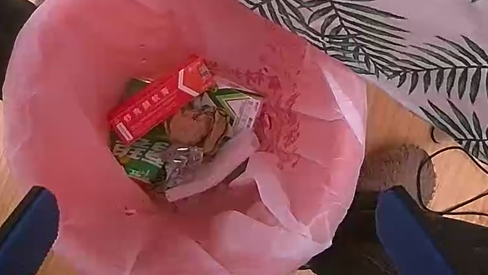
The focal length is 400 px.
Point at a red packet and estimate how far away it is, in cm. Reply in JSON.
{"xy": [171, 93], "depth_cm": 51.1}
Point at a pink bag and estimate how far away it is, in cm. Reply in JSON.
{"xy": [131, 14], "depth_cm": 42.6}
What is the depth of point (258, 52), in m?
0.47
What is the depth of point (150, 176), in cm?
51.1
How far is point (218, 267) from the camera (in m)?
0.31
